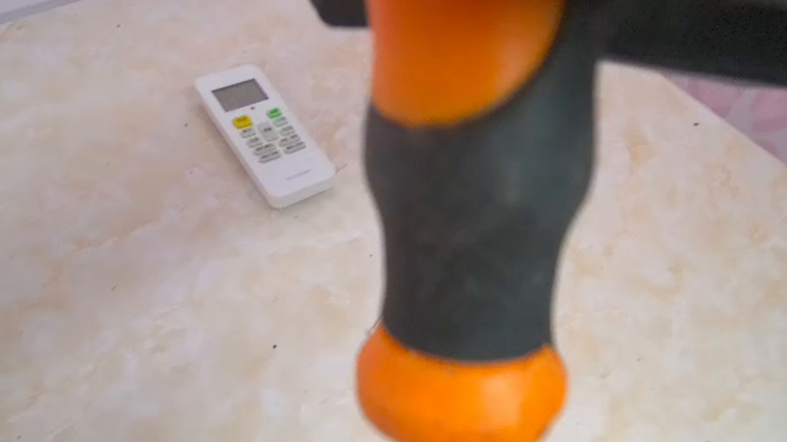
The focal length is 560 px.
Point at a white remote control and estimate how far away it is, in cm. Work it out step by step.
Location: (288, 165)
Opposite edges: (234, 152), (292, 113)
Size in pixels = √((292 - 234)² + (152 - 113)²) = 70 px
Actual size ≈ 5.5 cm
Depth = focal length × actual size / size in pixels = 560 × 5.5 / 70 = 44.0 cm
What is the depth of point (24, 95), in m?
0.420
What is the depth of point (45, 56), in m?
0.445
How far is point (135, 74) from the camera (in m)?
0.454
